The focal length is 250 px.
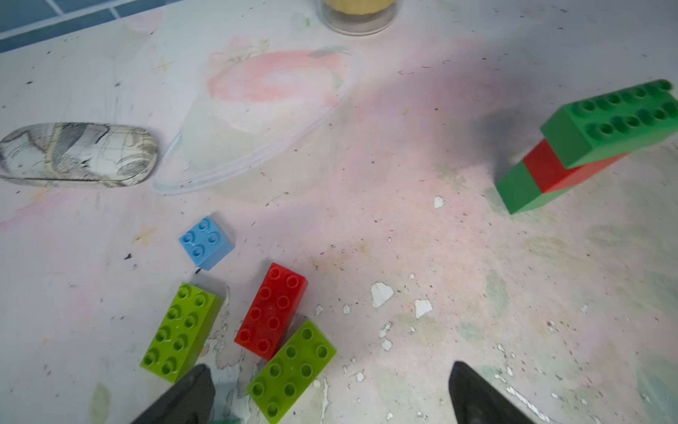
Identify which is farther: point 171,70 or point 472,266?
point 171,70

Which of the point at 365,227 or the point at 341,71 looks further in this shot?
the point at 341,71

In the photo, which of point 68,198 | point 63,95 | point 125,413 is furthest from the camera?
point 63,95

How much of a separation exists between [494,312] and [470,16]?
336 millimetres

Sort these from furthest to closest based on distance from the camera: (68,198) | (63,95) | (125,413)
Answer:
(63,95) > (68,198) > (125,413)

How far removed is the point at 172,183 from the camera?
9.96 inches

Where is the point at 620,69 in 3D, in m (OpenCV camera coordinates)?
(0.311, -0.147, 0.297)

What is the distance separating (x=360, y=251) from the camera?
0.731 feet

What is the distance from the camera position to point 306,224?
0.764ft

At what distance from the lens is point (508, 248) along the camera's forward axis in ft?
0.73

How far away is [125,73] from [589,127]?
1.517 feet

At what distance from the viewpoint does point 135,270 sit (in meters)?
0.22

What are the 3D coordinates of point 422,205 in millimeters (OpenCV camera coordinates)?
(78, -5, 238)

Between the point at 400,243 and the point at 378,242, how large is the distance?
2.0cm

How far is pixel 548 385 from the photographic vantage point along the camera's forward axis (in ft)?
0.60

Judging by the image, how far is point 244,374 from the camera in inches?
7.41

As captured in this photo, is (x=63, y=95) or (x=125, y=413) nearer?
(x=125, y=413)

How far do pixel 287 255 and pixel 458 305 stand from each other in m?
0.15

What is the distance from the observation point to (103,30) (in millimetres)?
349

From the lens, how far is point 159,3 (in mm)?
383

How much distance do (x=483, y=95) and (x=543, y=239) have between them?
156mm

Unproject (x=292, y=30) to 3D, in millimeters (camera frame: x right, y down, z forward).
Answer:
(-62, -221, 335)

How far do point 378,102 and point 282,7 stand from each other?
0.673 feet
